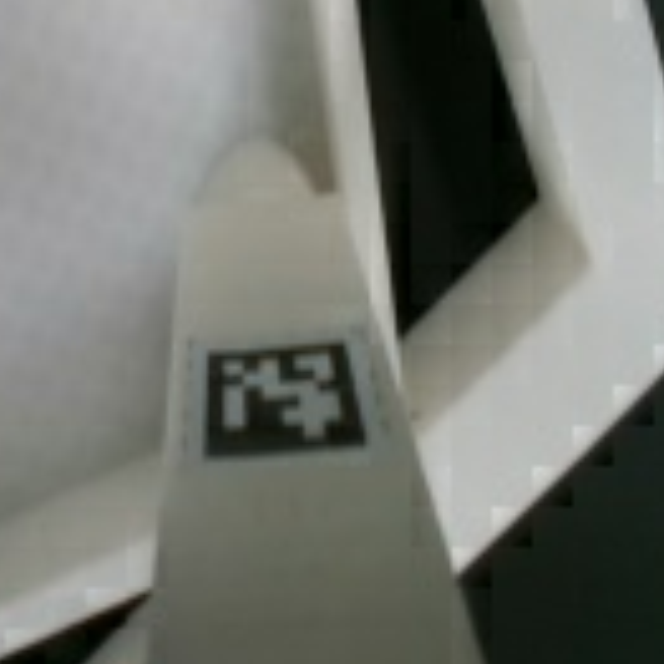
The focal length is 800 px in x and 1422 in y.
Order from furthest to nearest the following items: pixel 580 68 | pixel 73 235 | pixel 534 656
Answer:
1. pixel 534 656
2. pixel 73 235
3. pixel 580 68

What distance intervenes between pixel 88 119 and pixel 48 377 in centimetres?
3.6

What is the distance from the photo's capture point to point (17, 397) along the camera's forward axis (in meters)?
0.182

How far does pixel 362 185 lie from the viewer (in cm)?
16.0

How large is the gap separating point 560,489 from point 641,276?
0.050m

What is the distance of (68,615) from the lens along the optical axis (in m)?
0.169

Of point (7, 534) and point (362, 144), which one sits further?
point (7, 534)

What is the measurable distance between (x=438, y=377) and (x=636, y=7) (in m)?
0.055

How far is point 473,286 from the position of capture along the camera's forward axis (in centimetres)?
18.6

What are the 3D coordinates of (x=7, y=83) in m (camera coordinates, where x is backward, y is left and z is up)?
(-0.169, 0.070, 0.030)

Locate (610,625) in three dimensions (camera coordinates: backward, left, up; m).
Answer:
(-0.215, -0.072, -0.043)

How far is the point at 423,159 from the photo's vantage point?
18.5 centimetres

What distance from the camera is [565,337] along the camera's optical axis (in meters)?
0.166

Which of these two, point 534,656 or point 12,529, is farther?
point 534,656

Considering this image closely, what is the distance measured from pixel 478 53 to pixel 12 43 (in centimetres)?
10.2

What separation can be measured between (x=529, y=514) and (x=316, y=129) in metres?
0.078

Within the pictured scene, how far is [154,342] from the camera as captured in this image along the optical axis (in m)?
0.184

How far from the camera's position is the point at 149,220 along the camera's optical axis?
0.178 m

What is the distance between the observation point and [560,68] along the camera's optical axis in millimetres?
155

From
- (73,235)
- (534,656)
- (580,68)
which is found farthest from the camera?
(534,656)

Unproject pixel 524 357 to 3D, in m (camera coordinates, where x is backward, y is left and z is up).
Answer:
(-0.166, -0.039, -0.003)

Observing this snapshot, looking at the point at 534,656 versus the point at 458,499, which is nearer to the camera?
the point at 458,499

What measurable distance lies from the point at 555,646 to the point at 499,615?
0.016 metres
